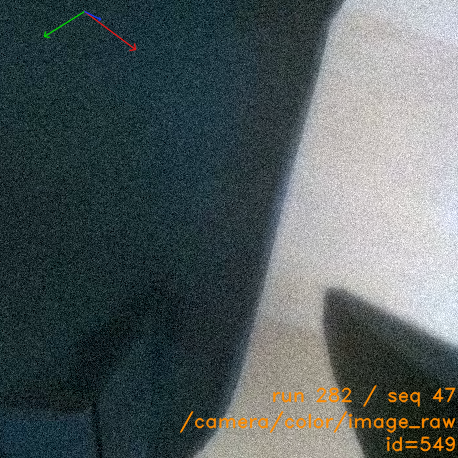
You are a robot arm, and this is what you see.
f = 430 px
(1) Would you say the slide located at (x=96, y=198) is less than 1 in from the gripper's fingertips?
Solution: No
